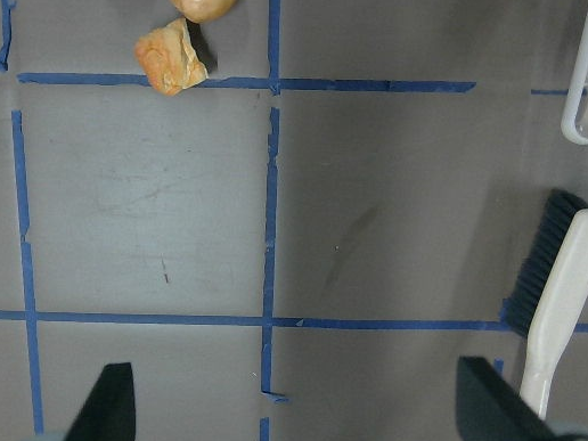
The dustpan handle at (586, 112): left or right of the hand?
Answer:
Right.
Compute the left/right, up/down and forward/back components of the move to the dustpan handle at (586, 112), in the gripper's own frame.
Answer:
25.0 centimetres right, then 8.3 centimetres up, then 26.9 centimetres forward.
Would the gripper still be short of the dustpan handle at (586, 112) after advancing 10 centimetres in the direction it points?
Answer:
Yes.
